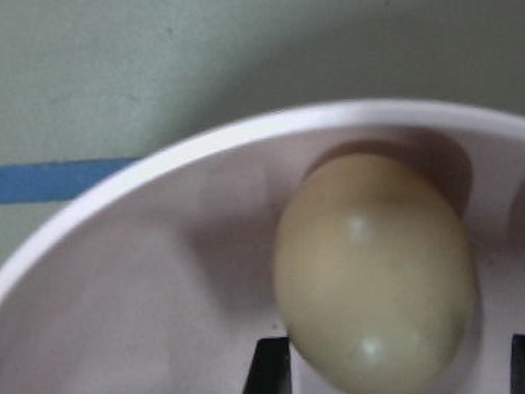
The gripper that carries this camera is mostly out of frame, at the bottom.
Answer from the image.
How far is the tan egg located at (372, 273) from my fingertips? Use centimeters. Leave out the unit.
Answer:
3.6
